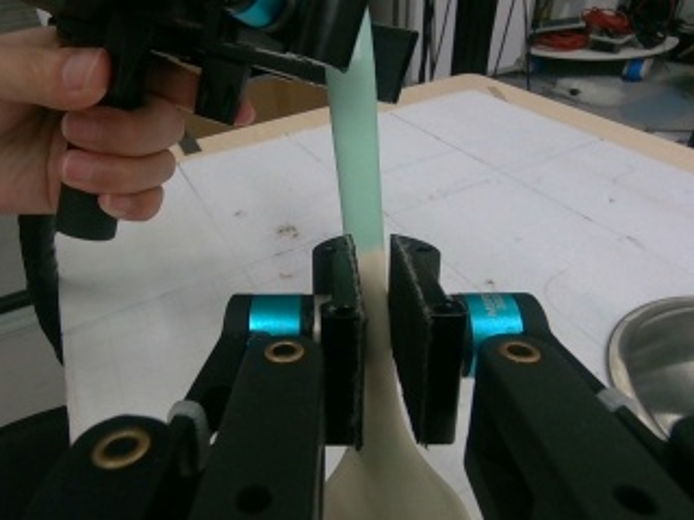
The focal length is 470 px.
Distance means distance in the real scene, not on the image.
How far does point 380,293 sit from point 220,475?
0.189 feet

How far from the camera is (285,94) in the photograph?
1.927 metres

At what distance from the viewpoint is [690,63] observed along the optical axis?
2735 mm

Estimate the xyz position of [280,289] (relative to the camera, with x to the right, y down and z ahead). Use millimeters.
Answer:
(-45, 20, 318)

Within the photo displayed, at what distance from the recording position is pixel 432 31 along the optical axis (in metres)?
1.259

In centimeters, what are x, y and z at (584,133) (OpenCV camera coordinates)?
(24.4, -13.1, 49.6)

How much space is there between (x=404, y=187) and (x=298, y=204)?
96mm

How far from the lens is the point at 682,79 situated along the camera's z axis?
2.595m

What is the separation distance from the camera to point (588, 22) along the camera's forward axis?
263.9 cm

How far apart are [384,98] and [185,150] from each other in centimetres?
43.7

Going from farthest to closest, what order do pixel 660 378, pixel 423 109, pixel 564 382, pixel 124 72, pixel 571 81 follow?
pixel 571 81 > pixel 423 109 > pixel 660 378 > pixel 124 72 > pixel 564 382

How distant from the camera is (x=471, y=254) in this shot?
340mm

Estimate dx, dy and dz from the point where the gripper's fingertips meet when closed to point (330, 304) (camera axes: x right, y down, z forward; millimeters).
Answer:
(-6, 1, -33)

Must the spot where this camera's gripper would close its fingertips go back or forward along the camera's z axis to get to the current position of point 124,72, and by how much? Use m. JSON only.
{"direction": "forward", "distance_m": 0.058}

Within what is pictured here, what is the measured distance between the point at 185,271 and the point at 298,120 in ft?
1.100

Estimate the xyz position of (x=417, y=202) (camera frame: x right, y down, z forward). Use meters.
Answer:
(0.059, -0.048, 0.401)

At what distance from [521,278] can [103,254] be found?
31.0 cm

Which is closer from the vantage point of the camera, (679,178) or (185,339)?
(185,339)

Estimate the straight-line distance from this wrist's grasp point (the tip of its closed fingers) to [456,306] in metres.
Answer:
0.041

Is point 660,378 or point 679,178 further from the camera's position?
point 679,178

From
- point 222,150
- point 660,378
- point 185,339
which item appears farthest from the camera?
point 222,150

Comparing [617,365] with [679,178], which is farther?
[679,178]

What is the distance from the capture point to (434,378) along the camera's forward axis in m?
0.074

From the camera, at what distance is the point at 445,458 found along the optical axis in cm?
21.9

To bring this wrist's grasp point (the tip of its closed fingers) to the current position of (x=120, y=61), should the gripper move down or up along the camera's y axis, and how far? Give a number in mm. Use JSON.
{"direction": "up", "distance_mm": 79}

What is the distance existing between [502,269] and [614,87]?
2.708 meters

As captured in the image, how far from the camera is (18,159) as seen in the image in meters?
0.207
